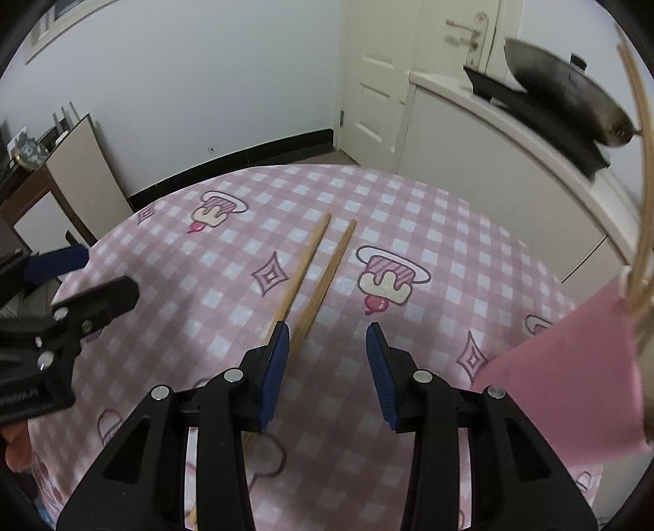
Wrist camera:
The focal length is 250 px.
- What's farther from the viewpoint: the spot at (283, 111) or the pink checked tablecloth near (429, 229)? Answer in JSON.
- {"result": "spot at (283, 111)"}
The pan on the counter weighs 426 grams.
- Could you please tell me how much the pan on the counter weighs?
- The pan weighs 426 grams.
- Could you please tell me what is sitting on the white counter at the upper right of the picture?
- It is a metal pan resting on a black appliance that looks like a stove.
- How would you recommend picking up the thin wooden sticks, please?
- Grip gently near the middle.
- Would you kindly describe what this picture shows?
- Black gripper jaws with blue tips reach over a round table with a checked cloth and thin wooden sticks on it, with a door and a white counter in the background.
